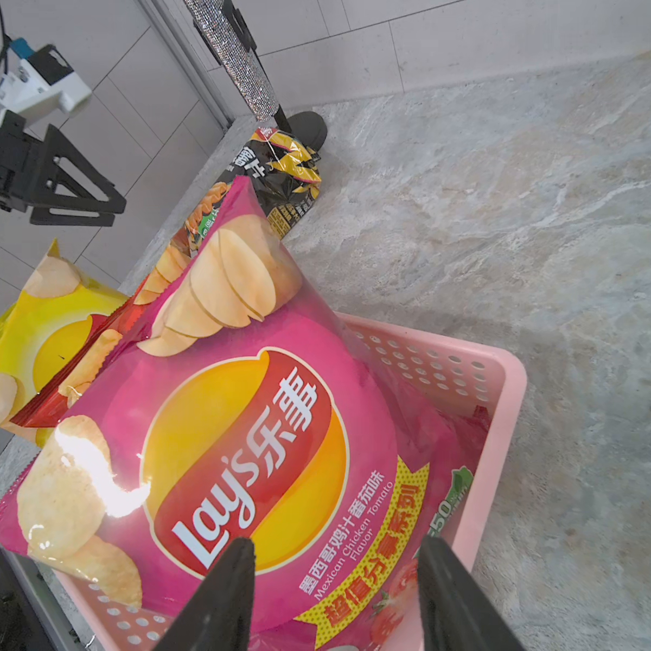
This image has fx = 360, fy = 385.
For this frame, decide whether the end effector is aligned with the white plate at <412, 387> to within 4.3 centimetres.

Not in view

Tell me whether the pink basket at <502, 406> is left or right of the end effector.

Right

